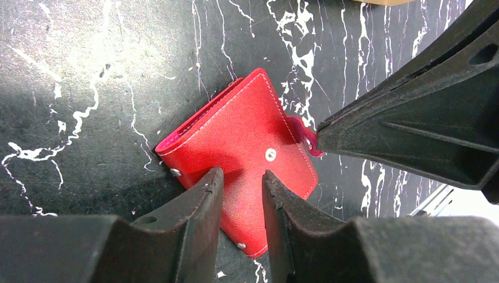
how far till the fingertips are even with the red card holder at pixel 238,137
The red card holder at pixel 238,137: 0.018 metres.
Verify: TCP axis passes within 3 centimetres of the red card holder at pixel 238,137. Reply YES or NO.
YES.
